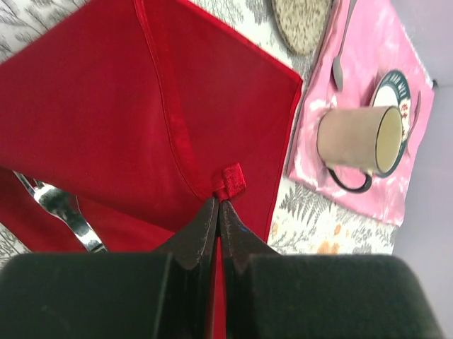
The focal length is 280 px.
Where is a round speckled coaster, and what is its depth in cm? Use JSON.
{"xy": [301, 19], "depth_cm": 33.4}
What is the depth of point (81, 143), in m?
0.20
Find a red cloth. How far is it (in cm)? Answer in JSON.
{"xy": [134, 105], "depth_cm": 22.0}
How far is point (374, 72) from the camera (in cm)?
47.7
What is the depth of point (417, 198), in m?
0.72
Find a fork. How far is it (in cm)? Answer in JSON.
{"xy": [59, 203], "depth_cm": 19.5}
